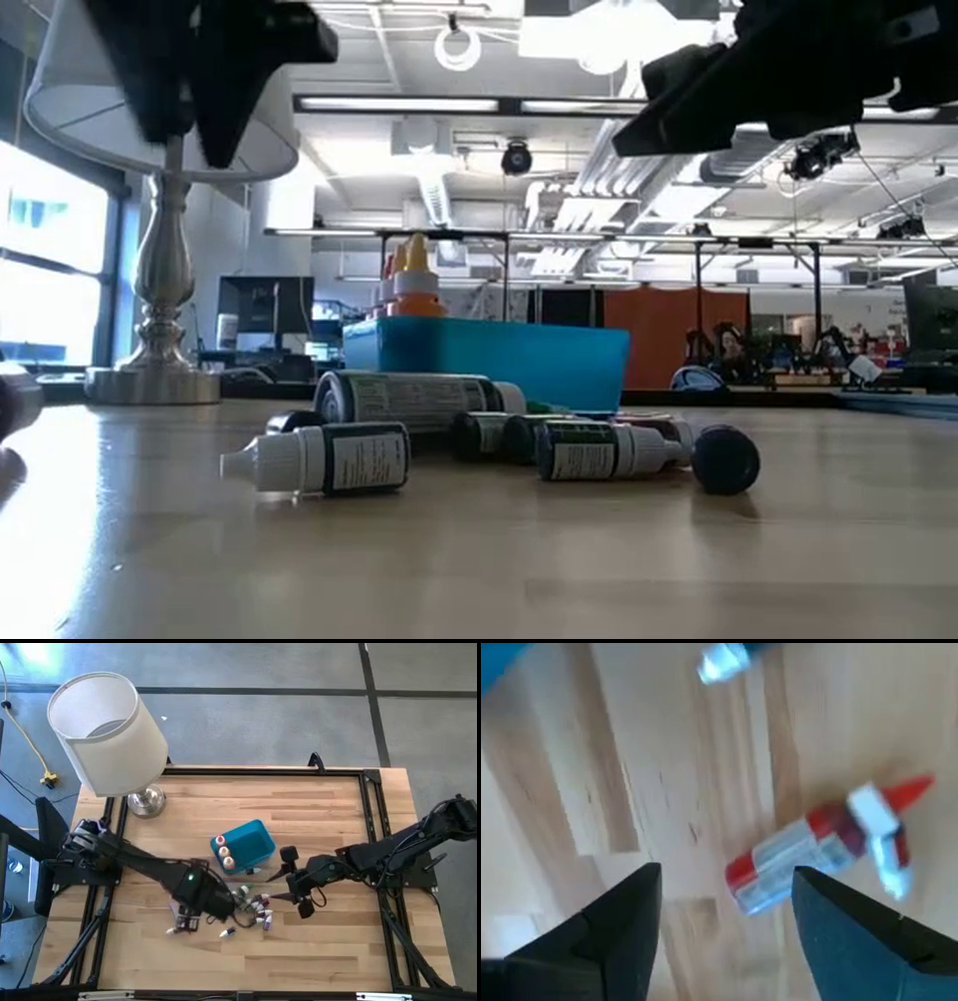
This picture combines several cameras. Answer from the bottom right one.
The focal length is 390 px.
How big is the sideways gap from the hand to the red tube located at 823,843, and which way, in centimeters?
Right 5.9 centimeters
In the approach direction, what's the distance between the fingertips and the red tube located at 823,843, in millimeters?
104 millimeters
